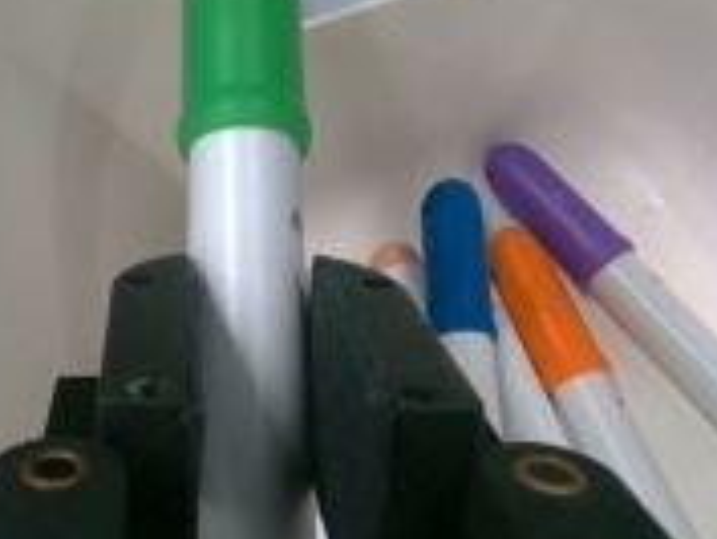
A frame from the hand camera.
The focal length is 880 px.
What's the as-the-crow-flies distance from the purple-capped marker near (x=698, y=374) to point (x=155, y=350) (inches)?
7.8 in
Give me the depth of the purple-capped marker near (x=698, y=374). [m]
0.248 m
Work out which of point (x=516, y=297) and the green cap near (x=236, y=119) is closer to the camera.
The green cap near (x=236, y=119)
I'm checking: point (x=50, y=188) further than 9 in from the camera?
No
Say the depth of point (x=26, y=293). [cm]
14.6 cm
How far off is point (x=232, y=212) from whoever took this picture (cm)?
10.8 cm
